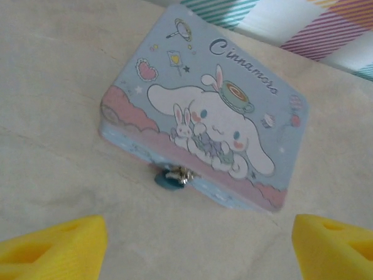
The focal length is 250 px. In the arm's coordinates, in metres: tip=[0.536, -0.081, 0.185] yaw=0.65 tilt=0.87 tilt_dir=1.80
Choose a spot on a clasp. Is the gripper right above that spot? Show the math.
Clasp: pixel (183, 174)
Spot straight below the gripper: (123, 220)
Gap right in the picture ≈ 0.038 m
Gap up in the picture ≈ 0.038 m
Picture right, in the arm's axes = (cos(yaw), sin(yaw)) = (cos(0.65), sin(0.65)) = (0.796, 0.605)
Picture up, in the arm's axes = (-sin(yaw), cos(yaw)) = (-0.605, 0.796)
Move = gap right × picture right + gap up × picture up = 0.038 × (0.796, 0.605) + 0.038 × (-0.605, 0.796) = (0.007, 0.053) m
New position = tip + move = (0.536, -0.081) + (0.007, 0.053) = (0.543, -0.028) m
Length of the move = √(0.007² + 0.053²) = 0.053 m
Lined up (within 0.02 m)? 0.053 ≥ 0.02, so no
